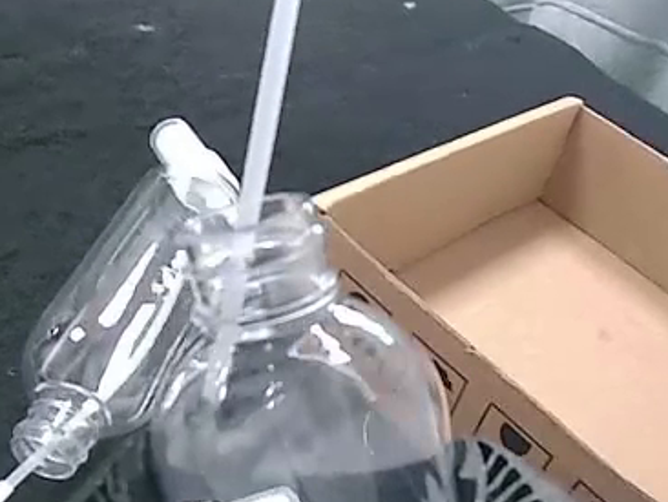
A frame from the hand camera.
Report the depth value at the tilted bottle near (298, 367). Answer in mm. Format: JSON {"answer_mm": 109}
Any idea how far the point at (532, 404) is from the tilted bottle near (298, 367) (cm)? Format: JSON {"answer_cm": 13.7}
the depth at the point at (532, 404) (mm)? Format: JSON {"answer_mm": 229}
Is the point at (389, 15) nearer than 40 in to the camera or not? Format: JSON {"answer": true}
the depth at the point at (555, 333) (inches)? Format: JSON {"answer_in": 12.8}
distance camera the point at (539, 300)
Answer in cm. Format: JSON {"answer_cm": 33.8}
